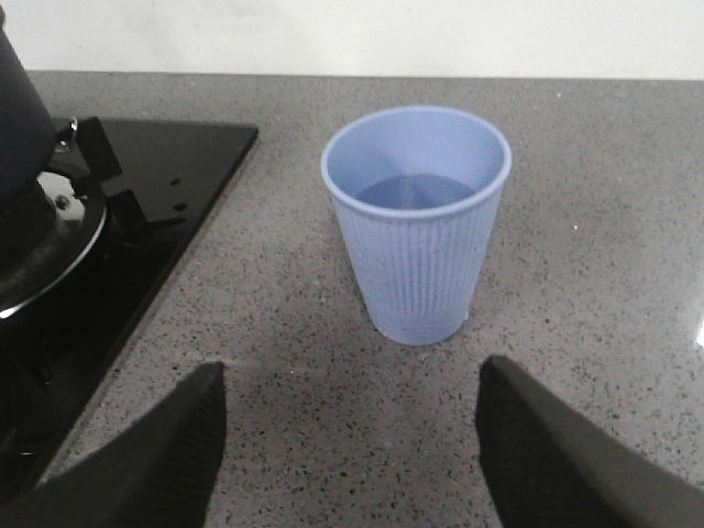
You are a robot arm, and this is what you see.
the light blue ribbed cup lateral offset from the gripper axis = right: 2.5 cm
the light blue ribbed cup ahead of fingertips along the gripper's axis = 10.7 cm
